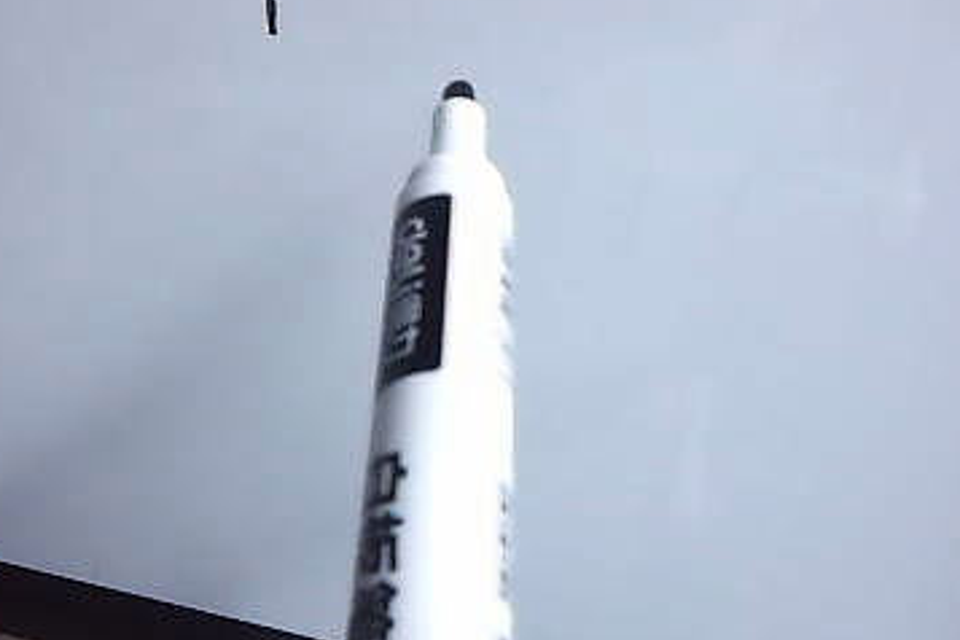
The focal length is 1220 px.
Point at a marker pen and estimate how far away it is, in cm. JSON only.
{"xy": [431, 622], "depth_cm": 9.9}
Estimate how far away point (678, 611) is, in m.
0.485
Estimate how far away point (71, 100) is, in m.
0.453
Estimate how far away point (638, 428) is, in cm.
45.6
